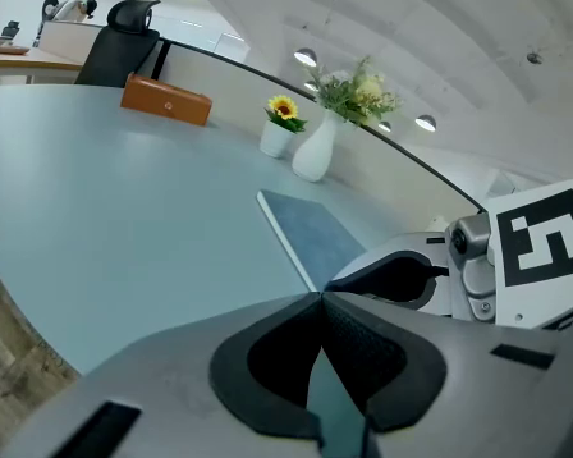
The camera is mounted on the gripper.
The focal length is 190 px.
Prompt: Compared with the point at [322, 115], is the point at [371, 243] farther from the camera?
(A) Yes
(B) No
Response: B

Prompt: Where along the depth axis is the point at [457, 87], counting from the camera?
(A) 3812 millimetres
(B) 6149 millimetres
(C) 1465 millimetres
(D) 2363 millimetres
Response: D

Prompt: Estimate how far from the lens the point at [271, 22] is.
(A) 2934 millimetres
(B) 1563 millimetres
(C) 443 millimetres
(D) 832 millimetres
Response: A

